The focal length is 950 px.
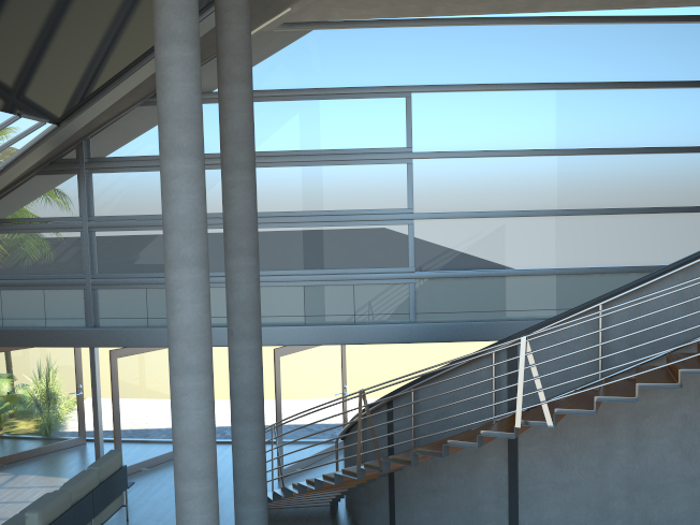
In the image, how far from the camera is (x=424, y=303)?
47.0 ft

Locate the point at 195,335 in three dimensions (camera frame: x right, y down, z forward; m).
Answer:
(-1.31, 0.62, 8.10)

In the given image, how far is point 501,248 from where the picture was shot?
1434 centimetres

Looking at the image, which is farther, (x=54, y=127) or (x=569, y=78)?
(x=569, y=78)

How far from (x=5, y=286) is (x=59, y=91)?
4378mm

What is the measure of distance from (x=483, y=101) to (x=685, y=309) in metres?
6.05

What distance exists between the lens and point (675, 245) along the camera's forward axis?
47.7 feet

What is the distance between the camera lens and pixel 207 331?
8.18 metres

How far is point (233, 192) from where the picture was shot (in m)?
10.3

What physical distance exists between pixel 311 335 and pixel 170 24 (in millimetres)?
6922

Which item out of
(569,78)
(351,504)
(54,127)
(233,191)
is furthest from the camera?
(569,78)

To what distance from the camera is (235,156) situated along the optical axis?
10.3 m

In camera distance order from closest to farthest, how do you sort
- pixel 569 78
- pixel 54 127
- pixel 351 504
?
pixel 351 504, pixel 54 127, pixel 569 78

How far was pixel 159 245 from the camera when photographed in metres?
14.6

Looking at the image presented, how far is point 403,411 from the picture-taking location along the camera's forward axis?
1072 centimetres

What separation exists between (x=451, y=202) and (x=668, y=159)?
336 centimetres

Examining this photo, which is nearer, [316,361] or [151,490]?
[151,490]

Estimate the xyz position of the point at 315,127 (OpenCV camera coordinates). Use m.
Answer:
(-0.52, -2.00, 14.27)

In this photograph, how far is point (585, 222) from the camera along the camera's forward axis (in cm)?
1441

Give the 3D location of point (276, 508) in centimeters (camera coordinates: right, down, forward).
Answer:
(-99, 330, 1260)

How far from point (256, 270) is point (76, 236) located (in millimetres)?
5423

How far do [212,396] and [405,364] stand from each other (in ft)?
56.0
